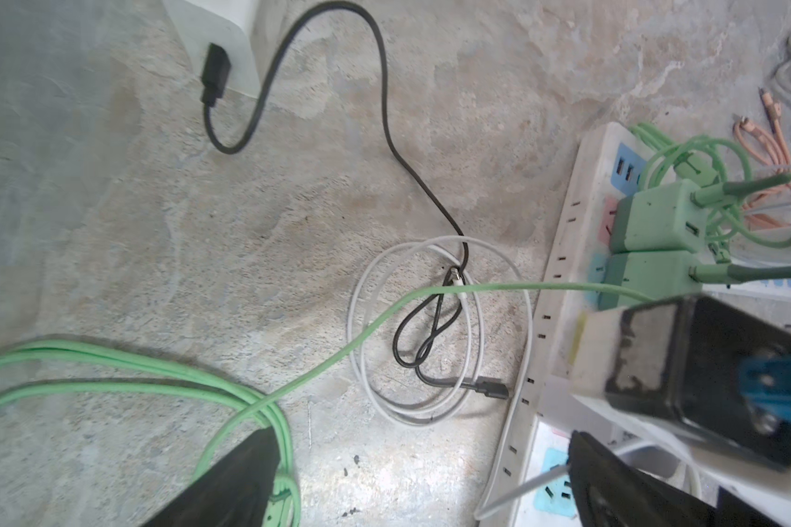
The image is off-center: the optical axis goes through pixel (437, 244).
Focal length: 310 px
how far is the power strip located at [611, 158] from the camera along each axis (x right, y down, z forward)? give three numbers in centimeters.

(14.0, -7.4, 23.3)

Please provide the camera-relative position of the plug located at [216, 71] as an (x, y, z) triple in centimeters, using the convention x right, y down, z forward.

(-9.5, -8.3, 14.3)

